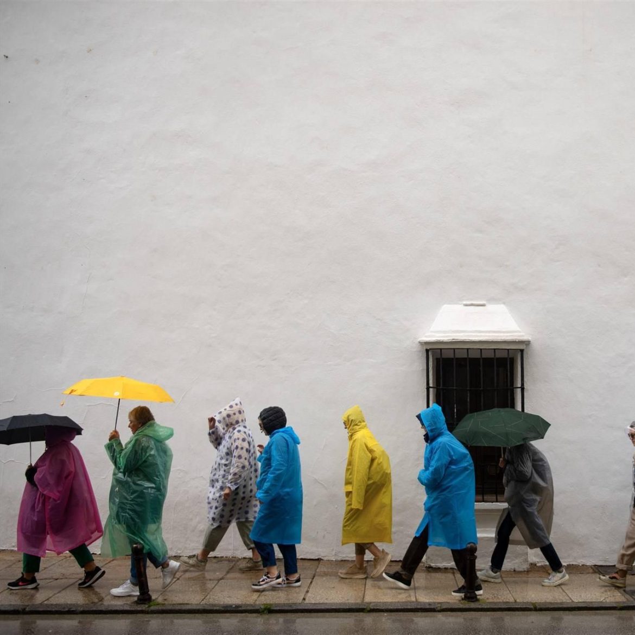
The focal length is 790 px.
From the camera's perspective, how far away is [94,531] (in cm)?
749

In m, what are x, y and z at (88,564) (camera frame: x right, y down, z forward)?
(-2.14, 2.31, 7.36)

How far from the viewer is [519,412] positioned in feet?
23.7

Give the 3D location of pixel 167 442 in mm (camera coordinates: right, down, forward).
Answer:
(-1634, 1361, 8594)

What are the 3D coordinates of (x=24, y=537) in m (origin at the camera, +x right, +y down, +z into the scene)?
(-2.71, 2.03, 7.27)

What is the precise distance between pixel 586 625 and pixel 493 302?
3.42 m

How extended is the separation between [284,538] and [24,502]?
2482 millimetres

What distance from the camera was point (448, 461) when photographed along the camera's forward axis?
22.8 ft

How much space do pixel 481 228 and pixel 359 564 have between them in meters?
3.71

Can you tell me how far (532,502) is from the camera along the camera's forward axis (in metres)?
7.23

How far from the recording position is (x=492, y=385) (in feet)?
27.8

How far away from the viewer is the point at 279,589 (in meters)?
7.14

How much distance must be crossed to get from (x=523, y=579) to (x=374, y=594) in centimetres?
160

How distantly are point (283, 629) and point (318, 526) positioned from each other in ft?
7.47

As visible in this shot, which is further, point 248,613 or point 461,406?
point 461,406

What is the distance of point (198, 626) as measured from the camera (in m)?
6.26

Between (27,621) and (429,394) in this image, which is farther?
(429,394)

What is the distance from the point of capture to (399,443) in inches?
327

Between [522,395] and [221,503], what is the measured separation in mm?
3258

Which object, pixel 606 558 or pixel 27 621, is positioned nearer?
pixel 27 621

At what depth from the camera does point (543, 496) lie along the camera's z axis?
289 inches
